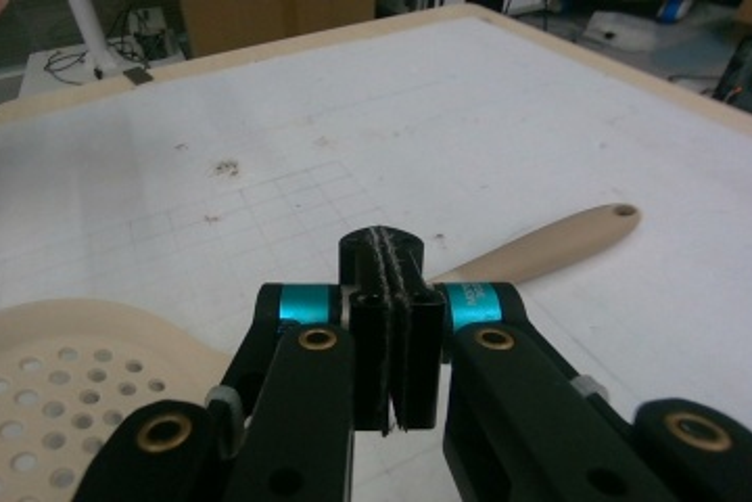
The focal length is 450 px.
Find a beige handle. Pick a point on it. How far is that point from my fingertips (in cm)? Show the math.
Where the fingertips would meet: pixel (365, 285), depth ≈ 11.2 cm
Beige handle: pixel (558, 245), depth ≈ 22.5 cm
Ahead = object depth - fingertip depth = 22.5 - 11.2 = 11.3 cm
Right of the fingertips ≈ 10.6 cm
Down from the fingertips ≈ -1.1 cm
Straight-line distance = √(ahead² + right² + down²) = √(11.3² + 10.6² + (-1.1)²) = 15.5 cm
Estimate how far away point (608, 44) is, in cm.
207.8
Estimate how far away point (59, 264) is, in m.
0.26
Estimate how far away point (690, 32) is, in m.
2.12
